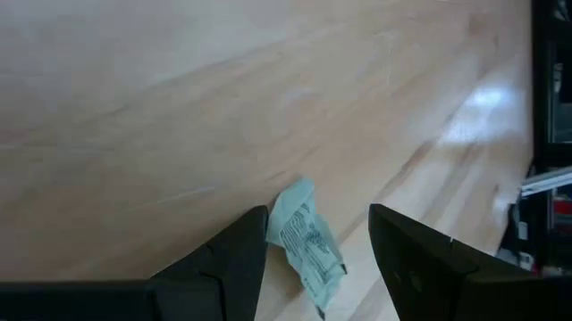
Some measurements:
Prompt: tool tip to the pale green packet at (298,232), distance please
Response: 10 mm.

